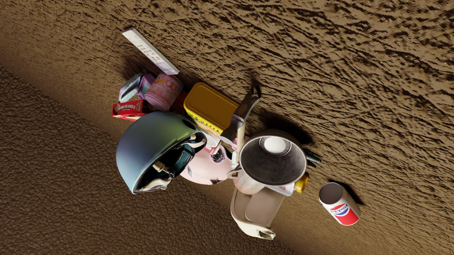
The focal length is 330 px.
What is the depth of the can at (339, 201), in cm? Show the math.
Edges: (324, 184), (355, 223)
Real size ≈ 12.9 cm
Size in pixels = √((355 - 324)² + (223 - 184)²) = 50 px
Depth = focal length × real size / size in pixels = 330 × 12.9 / 50 = 85.1 cm
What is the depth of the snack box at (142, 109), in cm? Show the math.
Edges: (111, 114), (182, 105)
Real size ≈ 20.8 cm
Size in pixels = √((182 - 111)² + (114 - 105)²) = 72 px
Depth = focal length × real size / size in pixels = 330 × 20.8 / 72 = 95.3 cm
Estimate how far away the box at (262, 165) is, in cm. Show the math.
Edges: (231, 171), (302, 170)
Real size ≈ 19.6 cm
Size in pixels = √((302 - 231)² + (171 - 170)²) = 71 px
Depth = focal length × real size / size in pixels = 330 × 19.6 / 71 = 91.1 cm
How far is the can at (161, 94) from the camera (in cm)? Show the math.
Edges: (174, 75), (153, 106)
Real size ≈ 9.0 cm
Size in pixels = √((174 - 153)² + (106 - 75)²) = 37 px
Depth = focal length × real size / size in pixels = 330 × 9.0 / 37 = 80.3 cm
